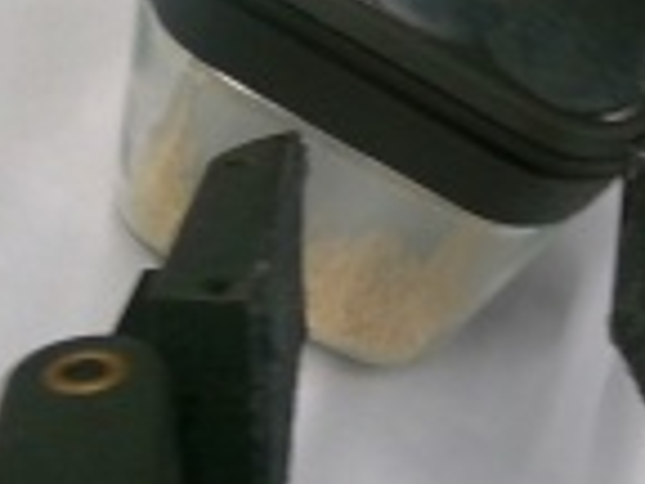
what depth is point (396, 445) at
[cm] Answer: The camera is separated from point (396, 445) by 18.6 centimetres.
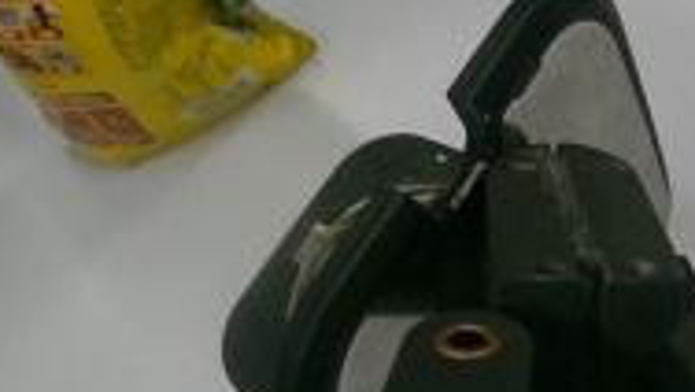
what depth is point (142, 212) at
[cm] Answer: The camera is separated from point (142, 212) by 34.8 centimetres.
